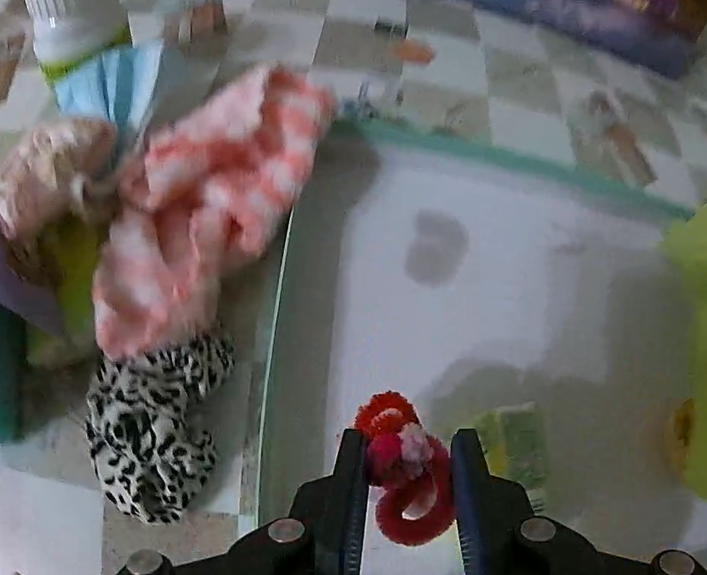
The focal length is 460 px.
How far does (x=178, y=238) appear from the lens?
6.97 inches

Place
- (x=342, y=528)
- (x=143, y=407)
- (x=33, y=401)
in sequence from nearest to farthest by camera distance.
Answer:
1. (x=342, y=528)
2. (x=143, y=407)
3. (x=33, y=401)

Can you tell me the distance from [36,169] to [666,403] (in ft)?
1.060

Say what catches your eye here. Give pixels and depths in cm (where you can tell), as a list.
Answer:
- leopard-print scrunchie (153, 410): 15.0 cm
- white bottle (76, 10): 17.5 cm
- blue pack (120, 79): 19.6 cm
- red fuzzy hair tie (406, 471)
- pink-and-white striped cloth (202, 206): 18.8 cm

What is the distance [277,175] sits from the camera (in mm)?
194

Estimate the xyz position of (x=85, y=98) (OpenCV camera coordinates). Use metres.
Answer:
(-0.138, -0.097, 0.193)

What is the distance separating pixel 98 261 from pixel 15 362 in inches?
2.75

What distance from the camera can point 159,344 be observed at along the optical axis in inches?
6.17

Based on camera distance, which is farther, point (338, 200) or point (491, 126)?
point (491, 126)

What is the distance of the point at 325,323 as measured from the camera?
207mm

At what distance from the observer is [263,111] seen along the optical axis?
18.8cm

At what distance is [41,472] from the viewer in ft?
0.532

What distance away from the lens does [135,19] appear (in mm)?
296

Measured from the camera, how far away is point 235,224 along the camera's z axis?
19.2cm

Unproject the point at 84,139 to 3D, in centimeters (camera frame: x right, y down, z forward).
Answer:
(-11.4, -6.3, 16.4)

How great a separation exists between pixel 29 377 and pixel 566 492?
262 millimetres

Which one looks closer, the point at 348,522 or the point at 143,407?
the point at 348,522

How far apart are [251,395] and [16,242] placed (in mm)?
116
